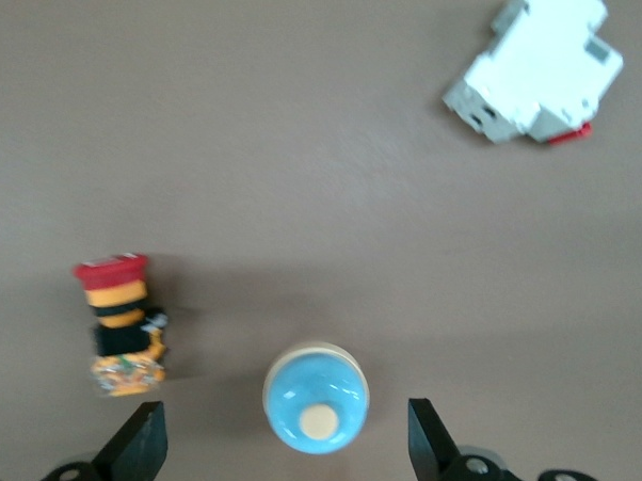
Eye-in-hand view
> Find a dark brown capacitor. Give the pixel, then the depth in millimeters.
dark brown capacitor not visible
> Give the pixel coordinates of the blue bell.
column 315, row 398
